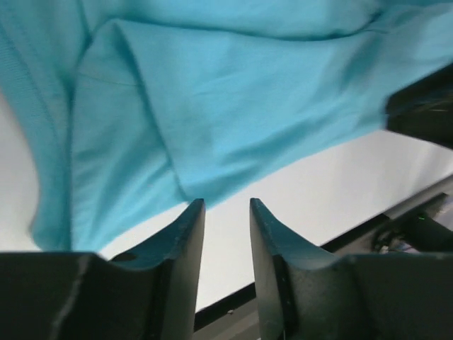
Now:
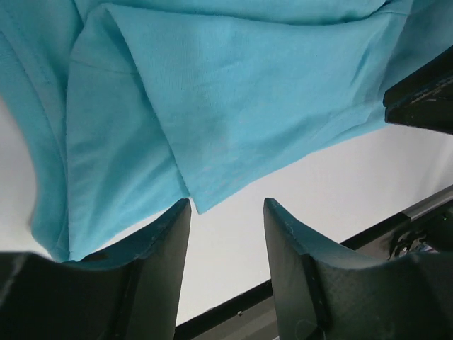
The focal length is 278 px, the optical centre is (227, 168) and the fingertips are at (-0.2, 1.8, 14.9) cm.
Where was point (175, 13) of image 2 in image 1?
[179, 28]
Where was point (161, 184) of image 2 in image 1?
[158, 188]
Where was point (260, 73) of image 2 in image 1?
[255, 83]
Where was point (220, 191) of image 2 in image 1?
[216, 194]
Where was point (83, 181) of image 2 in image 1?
[87, 187]
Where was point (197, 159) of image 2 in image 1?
[194, 164]
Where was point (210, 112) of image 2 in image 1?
[207, 119]
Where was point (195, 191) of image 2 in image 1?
[191, 194]
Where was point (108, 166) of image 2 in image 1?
[110, 173]
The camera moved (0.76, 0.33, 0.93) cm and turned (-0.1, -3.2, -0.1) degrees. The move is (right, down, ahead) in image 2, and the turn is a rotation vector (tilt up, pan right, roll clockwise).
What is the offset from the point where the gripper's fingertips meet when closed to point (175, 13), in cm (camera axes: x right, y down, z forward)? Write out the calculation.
Match in image 1: (179, 28)
Lens distortion: small
Corrected for the turn = (179, 28) rotated by (0.1, 3.2, 0.1) degrees = (195, 28)
Disparity in x = 195 − 175 = 20 px
Pixels from centre = 195 − 227 = -32 px
Depth = (focal length × move right − pixels from centre × move ahead) / disparity = (278 × 0.76 − (-32) × 0.93) / 20 = (211.28 − (-29.76)) / 20 = 241.04 / 20 = 12.1 cm
Right of the camera = (x − centre x) × depth / focal length = (175 − 227) × 12.1 / 278 = -2.3 cm
Down from the camera = (y − centre y) × depth / focal length = (13 − 168) × 12.1 / 278 = -6.7 cm
From the fingertips = (right, down, depth) − fingertips = (-2.3, -6.7, 12.1) − (-0.2, 1.8, 14.9) = (-2.1, -8.5, -2.8) cm
Is that point where the fingertips would close? no
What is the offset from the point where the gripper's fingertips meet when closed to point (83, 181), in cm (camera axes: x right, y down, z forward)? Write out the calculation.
Match in image 1: (87, 187)
Lens distortion: small
Corrected for the turn = (87, 187) rotated by (0.1, 3.2, 0.1) degrees = (106, 186)
Disparity in x = 106 − 83 = 23 px
Pixels from centre = 106 − 227 = -121 px
Depth = (focal length × move right − pixels from centre × move ahead) / disparity = (278 × 0.76 − (-121) × 0.93) / 23 = (211.28 − (-112.53)) / 23 = 323.81 / 23 = 14.1 cm
Right of the camera = (x − centre x) × depth / focal length = (83 − 227) × 14.1 / 278 = -7.3 cm
Down from the camera = (y − centre y) × depth / focal length = (181 − 168) × 14.1 / 278 = 0.7 cm
From the fingertips = (right, down, depth) − fingertips = (-7.3, 0.7, 14.1) − (-0.2, 1.8, 14.9) = (-7.1, -1.1, -0.8) cm
Is that point where the fingertips would close? no
